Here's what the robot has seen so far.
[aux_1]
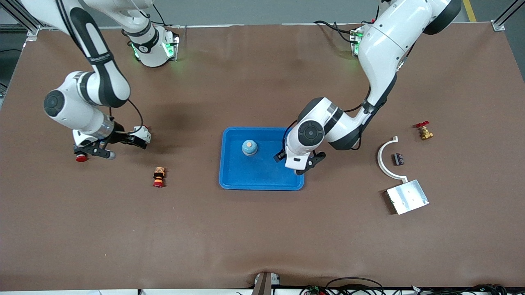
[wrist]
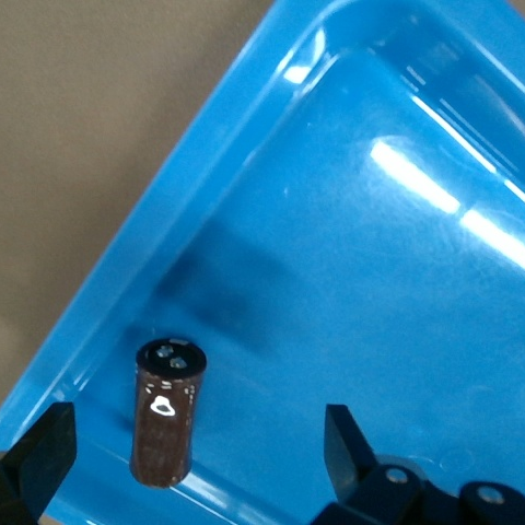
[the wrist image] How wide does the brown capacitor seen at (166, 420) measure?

About 2.4 centimeters

